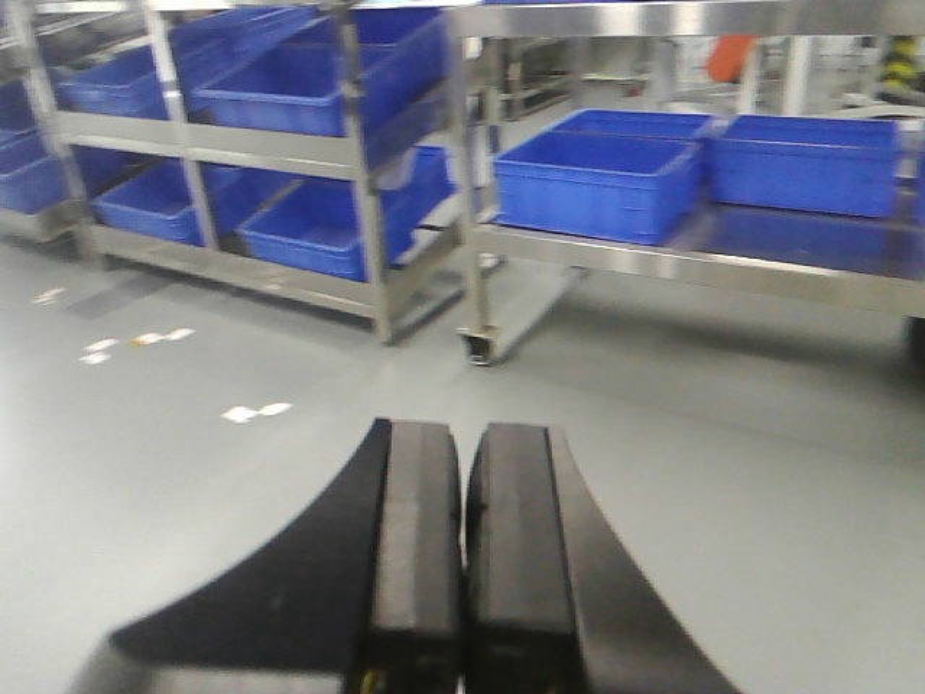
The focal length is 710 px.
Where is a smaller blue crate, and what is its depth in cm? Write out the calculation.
Pixel: (599, 187)
Endpoints: (497, 180), (696, 194)
Apparent span = sqrt((696 - 497)^2 + (194 - 180)^2) = 199 px
True span: about 47.8 cm
Distance from the camera = focal length * true span / apparent span = 710 * 47.8 / 199 = 170.5 cm
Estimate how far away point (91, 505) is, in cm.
146.0
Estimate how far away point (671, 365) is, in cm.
186.5
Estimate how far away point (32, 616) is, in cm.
120.5
